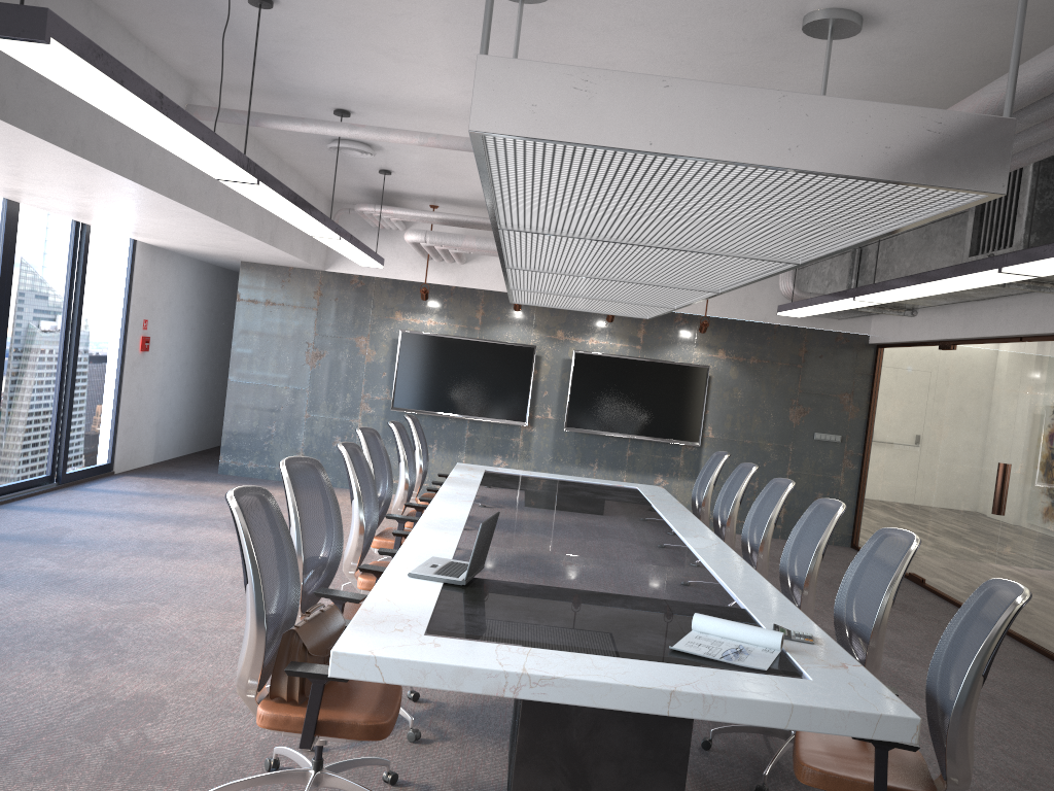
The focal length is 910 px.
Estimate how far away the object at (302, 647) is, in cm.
332.0
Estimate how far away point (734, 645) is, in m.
3.404
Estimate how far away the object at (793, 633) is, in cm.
371.7
